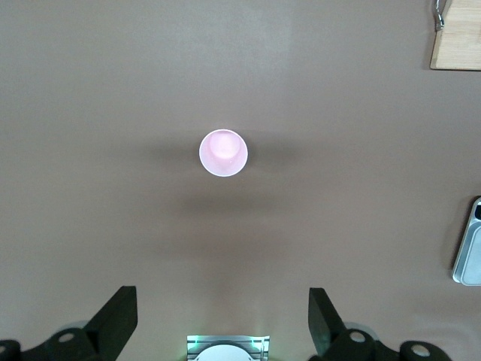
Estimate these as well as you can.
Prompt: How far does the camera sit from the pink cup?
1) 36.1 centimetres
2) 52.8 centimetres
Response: 2

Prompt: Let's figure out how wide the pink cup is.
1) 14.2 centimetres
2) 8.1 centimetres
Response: 2

